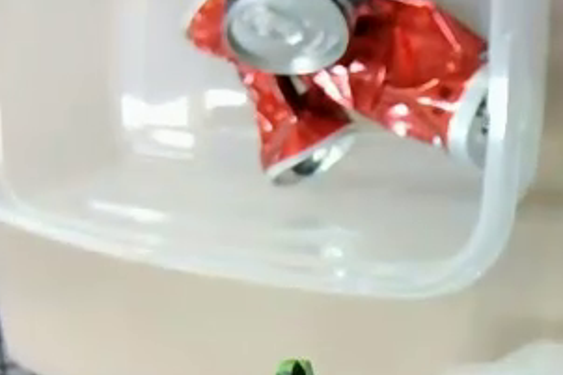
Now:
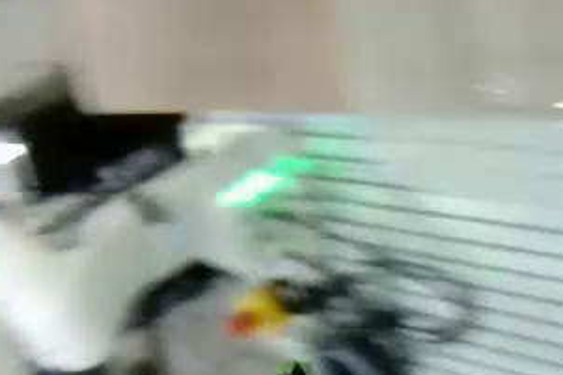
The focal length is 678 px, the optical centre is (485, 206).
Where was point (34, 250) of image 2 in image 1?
out of view
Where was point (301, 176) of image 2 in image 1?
out of view
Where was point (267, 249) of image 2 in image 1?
out of view
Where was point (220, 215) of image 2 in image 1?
out of view
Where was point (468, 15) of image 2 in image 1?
out of view
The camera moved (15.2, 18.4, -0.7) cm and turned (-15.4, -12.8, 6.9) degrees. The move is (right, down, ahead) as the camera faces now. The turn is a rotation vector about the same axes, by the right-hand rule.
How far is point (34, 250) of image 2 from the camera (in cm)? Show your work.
Same point in image 1: out of view, so can't triangulate
Depth ≈ 69.6 cm
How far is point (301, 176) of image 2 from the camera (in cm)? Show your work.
Same point in image 1: out of view, so can't triangulate
Depth ≈ 86.4 cm
